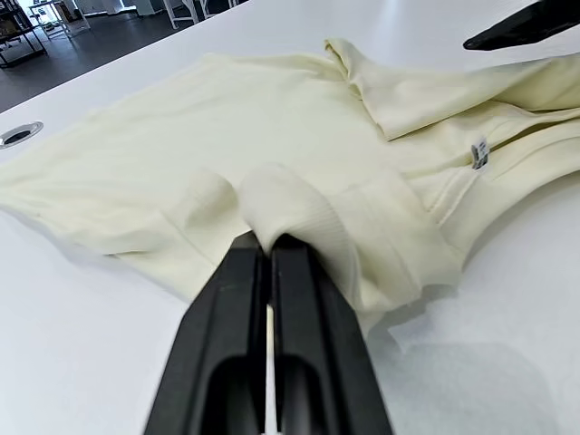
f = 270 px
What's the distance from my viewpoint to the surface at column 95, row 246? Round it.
0.18 meters
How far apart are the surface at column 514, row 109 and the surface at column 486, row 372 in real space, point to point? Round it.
0.19 meters
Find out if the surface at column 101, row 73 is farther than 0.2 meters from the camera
yes
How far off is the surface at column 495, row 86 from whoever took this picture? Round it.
0.19 meters
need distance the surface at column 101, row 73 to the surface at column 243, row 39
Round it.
0.25 meters
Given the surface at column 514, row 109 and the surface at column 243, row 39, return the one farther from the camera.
the surface at column 243, row 39
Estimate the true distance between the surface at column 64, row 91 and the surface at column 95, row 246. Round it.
0.41 meters
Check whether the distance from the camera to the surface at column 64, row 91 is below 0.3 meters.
no
